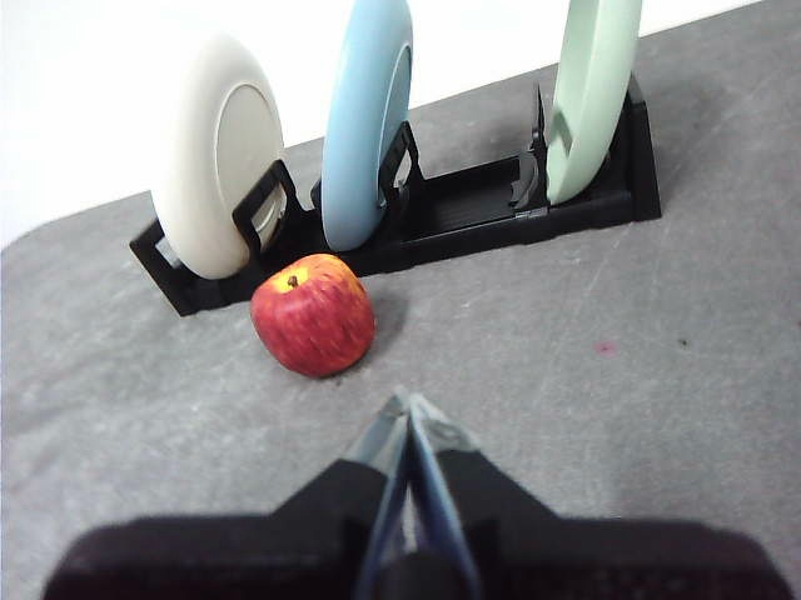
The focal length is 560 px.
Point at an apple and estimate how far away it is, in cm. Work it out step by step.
Position in the image: (313, 315)
Edge pixels: (283, 270), (348, 368)
Apparent size = sqrt((348 - 283)**2 + (368 - 270)**2) = 118 px
Physical size ~ 7.4 cm
Depth = focal length * physical size / apparent size = 560 * 7.4 / 118 = 35.1 cm
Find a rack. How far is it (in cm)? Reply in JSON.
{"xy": [462, 206], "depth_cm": 47.0}
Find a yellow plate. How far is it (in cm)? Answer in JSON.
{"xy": [224, 155], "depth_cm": 41.8}
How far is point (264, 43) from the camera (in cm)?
74.6
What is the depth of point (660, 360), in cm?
27.6
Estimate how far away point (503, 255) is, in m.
0.400
